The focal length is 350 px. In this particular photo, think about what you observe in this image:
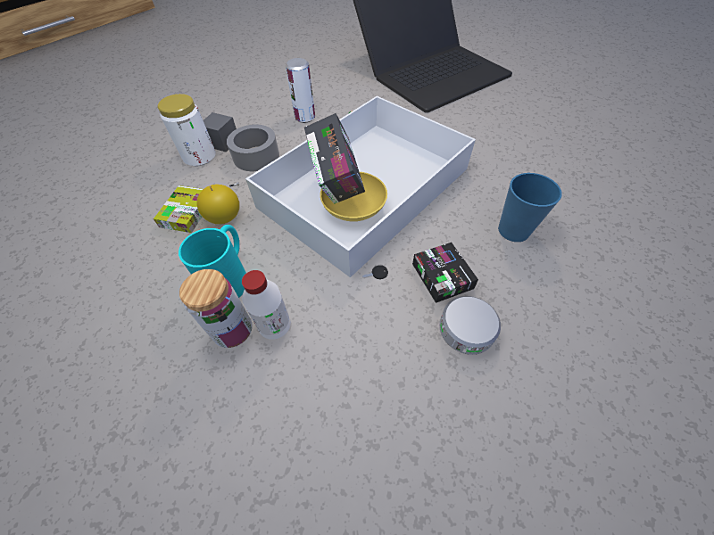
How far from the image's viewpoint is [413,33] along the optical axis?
39.73 inches

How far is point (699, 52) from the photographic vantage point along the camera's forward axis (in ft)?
3.482

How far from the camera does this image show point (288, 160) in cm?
69.7

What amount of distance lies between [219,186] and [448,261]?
436 millimetres

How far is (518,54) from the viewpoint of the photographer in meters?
1.073

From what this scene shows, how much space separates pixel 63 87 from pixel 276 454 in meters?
1.202

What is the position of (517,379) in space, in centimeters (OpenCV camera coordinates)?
(22.8, 16.0, 49.5)

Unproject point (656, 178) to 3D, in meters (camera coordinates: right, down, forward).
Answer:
(0.633, -0.188, 0.734)

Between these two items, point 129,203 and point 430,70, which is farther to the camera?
point 430,70

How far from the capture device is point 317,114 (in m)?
0.900

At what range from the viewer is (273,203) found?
0.628 meters

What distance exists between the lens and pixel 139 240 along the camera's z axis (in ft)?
2.167

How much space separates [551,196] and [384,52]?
0.674 meters

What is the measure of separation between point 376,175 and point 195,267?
42.5 cm

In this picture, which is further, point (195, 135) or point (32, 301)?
point (195, 135)

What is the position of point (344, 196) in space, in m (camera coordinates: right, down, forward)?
(-0.025, -0.134, 0.658)

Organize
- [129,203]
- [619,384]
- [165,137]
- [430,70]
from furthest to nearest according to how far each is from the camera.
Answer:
[430,70], [165,137], [129,203], [619,384]

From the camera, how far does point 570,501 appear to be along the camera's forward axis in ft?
1.348

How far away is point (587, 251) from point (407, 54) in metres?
0.760

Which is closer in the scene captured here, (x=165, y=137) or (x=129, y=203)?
(x=129, y=203)

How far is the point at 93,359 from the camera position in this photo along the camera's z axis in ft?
1.718

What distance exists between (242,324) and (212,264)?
9.6cm

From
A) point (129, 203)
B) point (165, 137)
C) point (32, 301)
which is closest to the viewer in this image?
point (32, 301)
